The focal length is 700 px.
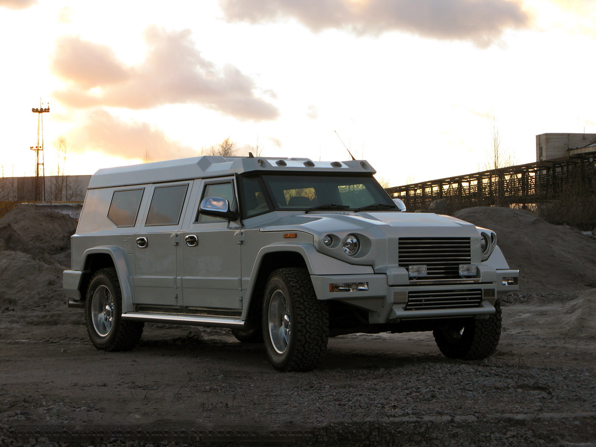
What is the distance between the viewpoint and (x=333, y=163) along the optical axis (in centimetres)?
805

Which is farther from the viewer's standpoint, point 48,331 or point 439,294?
point 48,331

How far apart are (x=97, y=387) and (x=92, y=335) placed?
11.1 feet

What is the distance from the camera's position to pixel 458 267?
6547mm

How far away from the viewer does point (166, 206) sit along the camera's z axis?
8344mm

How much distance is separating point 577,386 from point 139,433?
3278 mm

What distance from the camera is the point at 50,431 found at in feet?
14.9

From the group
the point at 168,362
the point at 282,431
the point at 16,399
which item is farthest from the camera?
the point at 168,362

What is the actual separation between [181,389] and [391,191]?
116 ft

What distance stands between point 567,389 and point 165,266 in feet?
15.2

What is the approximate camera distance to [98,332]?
364 inches

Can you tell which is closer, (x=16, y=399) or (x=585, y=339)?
(x=16, y=399)

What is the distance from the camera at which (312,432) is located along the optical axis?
14.6ft

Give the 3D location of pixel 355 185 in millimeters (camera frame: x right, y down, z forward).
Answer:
(651, -433, 8008)

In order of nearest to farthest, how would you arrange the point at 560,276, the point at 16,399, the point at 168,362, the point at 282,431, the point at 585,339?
the point at 282,431, the point at 16,399, the point at 168,362, the point at 585,339, the point at 560,276

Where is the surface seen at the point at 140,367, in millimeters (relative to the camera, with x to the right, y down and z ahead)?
(-1643, 1507, 7336)

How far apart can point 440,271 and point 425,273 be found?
0.21 meters

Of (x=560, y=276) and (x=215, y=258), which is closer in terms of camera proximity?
(x=215, y=258)

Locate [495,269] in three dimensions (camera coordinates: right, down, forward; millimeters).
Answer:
(1902, 446, 6750)

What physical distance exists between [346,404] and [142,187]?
15.7 feet

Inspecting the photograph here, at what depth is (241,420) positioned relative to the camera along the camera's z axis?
472 centimetres

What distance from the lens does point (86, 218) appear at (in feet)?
31.7

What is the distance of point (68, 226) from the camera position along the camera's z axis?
2652cm
